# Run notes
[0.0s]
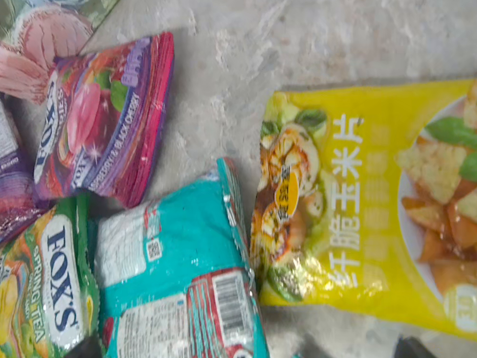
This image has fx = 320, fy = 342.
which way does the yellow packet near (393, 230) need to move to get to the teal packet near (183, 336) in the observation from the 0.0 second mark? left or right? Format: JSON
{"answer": "left"}
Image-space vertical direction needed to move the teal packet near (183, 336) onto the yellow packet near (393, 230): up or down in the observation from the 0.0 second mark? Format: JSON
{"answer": "up"}
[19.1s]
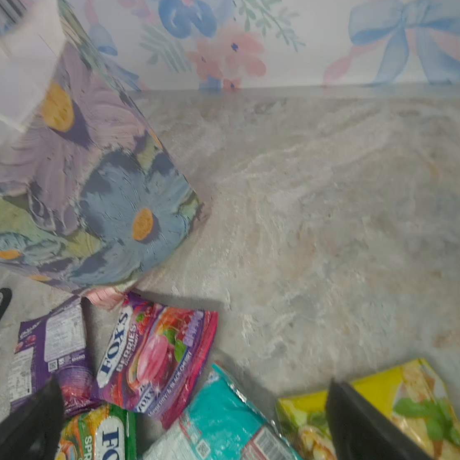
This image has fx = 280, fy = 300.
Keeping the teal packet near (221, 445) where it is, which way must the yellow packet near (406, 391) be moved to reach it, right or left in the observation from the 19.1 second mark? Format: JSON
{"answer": "left"}
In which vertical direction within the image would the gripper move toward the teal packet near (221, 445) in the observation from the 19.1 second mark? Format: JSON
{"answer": "down"}
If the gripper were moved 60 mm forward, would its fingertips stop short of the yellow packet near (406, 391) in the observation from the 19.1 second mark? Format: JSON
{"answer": true}
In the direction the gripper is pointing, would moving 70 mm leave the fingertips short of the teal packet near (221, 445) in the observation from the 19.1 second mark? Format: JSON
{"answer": true}
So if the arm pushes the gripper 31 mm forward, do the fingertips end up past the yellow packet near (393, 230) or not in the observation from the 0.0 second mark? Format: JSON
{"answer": false}
